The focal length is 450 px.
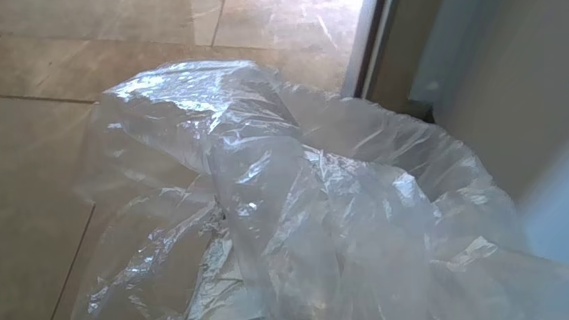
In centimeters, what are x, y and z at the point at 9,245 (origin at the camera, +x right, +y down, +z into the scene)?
(-53.1, 16.4, 80.4)

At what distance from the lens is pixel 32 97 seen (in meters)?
1.066

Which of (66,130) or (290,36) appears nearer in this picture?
(66,130)

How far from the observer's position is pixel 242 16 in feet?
4.350

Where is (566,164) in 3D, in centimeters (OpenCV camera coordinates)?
(32.2, 0.7, 55.3)

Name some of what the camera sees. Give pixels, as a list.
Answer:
- trash bag [316, 211]

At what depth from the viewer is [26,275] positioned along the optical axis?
30.28 inches

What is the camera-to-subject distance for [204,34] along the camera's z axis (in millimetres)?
1263

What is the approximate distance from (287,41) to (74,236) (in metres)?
0.761

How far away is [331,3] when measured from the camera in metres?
1.392

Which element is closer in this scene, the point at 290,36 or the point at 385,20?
the point at 385,20

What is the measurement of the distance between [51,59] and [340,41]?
784 millimetres

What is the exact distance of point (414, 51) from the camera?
2.991 feet

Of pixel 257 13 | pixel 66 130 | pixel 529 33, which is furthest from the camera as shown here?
pixel 257 13

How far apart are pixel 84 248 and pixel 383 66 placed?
0.689 metres

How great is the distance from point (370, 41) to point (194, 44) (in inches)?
19.79

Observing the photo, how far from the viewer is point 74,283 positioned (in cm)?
76.8

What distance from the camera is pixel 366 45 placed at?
3.242ft
